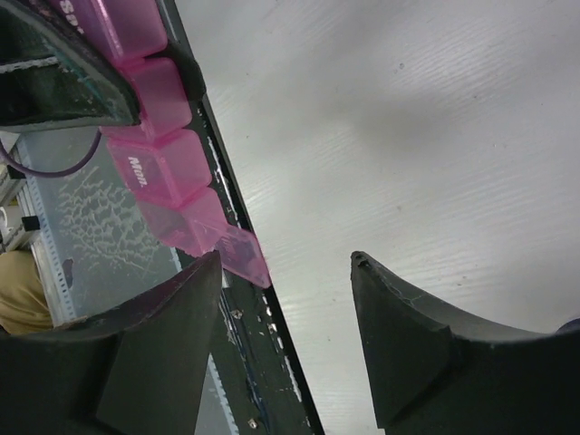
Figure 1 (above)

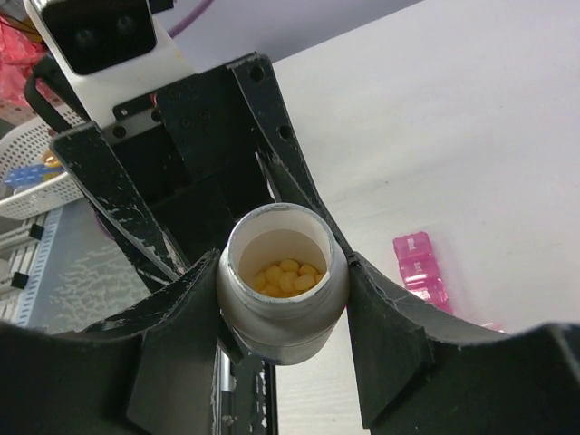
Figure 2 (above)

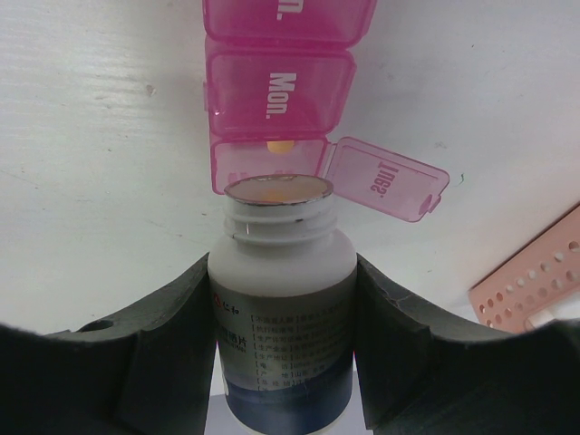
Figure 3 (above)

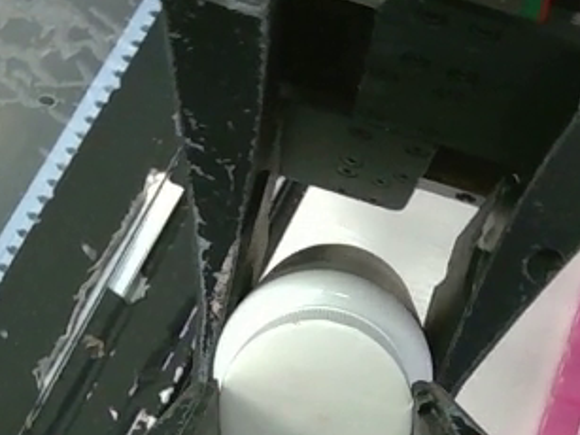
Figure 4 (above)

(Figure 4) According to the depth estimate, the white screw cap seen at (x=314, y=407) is 141 mm from the camera.
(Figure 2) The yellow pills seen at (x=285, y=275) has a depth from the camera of 134 mm.
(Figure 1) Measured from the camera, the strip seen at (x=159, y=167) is 136 mm away.
